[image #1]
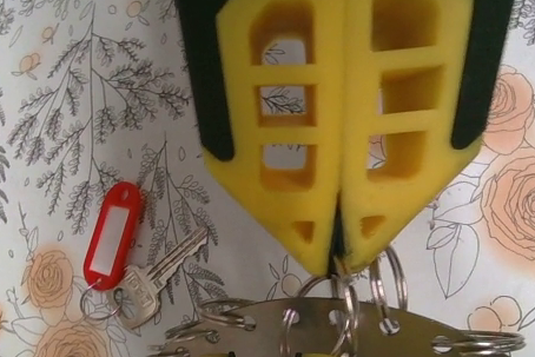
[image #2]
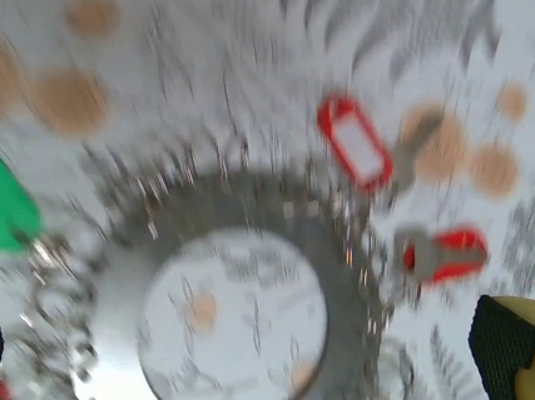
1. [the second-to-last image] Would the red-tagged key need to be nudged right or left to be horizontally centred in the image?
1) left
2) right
2)
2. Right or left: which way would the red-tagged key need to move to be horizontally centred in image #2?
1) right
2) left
2)
